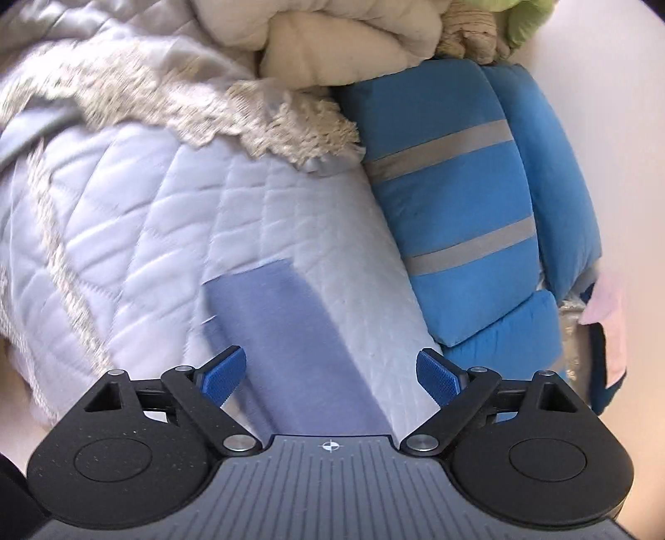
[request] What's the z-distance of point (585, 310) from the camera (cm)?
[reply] About 63.7 cm.
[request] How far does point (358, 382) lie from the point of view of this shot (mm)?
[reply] About 242 mm.
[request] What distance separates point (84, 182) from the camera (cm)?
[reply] About 13.0 cm.
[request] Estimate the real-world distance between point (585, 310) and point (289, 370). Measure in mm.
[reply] About 865 mm.
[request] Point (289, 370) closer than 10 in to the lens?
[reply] Yes.
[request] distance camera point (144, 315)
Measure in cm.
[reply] About 14.6 cm.
